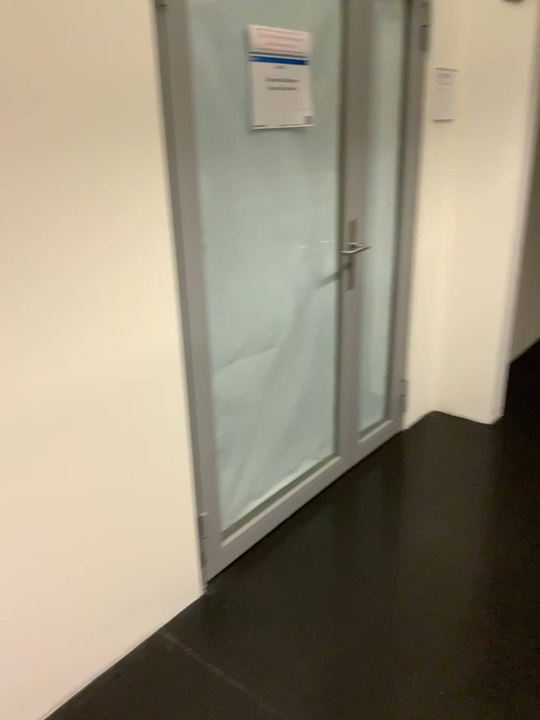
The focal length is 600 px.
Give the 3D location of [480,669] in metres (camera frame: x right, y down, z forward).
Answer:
(0.61, 0.91, 1.73)

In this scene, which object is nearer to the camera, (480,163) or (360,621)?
(360,621)

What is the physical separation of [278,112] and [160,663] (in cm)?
175

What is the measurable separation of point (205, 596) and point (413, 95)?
214cm

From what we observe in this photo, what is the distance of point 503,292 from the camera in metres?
3.02

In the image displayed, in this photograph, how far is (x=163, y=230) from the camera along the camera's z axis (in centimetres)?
167

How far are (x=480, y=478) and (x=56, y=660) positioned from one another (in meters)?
1.87

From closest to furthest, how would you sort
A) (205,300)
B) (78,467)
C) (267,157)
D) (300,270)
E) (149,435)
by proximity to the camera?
(78,467) < (149,435) < (205,300) < (267,157) < (300,270)

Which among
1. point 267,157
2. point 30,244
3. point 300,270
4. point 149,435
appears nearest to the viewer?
point 30,244

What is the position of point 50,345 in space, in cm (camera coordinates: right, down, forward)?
(-51, -1, 141)

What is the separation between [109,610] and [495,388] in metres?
2.27

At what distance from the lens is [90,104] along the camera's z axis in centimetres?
136

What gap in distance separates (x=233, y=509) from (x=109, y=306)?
1028 mm

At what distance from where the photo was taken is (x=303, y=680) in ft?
5.61

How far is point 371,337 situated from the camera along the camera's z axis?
2834mm

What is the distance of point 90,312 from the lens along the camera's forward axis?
148 cm

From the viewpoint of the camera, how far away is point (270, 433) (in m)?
2.33

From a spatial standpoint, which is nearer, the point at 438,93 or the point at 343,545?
the point at 343,545

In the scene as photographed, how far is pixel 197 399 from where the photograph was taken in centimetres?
189

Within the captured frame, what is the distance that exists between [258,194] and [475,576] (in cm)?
151

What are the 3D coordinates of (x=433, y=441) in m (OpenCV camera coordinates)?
(0.82, 0.45, 3.01)

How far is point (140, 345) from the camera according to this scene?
1641mm

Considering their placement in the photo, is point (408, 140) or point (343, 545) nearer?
point (343, 545)
